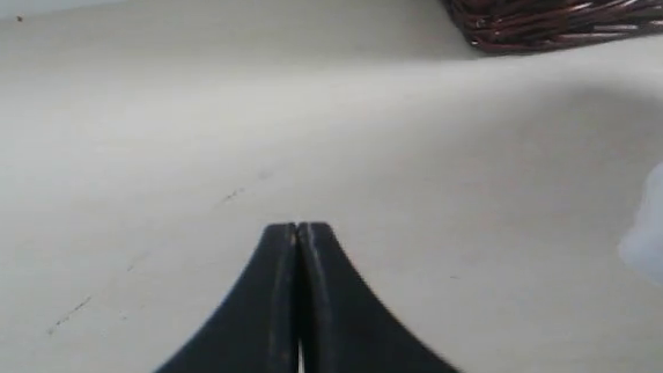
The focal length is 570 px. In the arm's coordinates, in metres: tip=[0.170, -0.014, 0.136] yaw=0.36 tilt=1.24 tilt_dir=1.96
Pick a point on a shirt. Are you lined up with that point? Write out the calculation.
Shirt: at (650, 232)
Spot straight below the gripper: below the picture
Gap right in the picture ~ 0.186 m
Gap up in the picture ~ 0.133 m
Picture right, in the arm's axes = (cos(yaw), sin(yaw)) = (cos(0.36), sin(0.36)) = (0.936, 0.352)
Picture up, in the arm's axes = (-sin(yaw), cos(yaw)) = (-0.352, 0.936)
Move = gap right * picture right + gap up * picture up = 0.186 * (0.936, 0.352) + 0.133 * (-0.352, 0.936) = (0.127, 0.190) m
Goal = tip + move = (0.170, -0.014) + (0.127, 0.190) = (0.297, 0.176) m
Distance to move = sqrt(0.127**2 + 0.190**2) = 0.229 m
Lined up (within 0.02 m)? 0.229 >= 0.02, so no
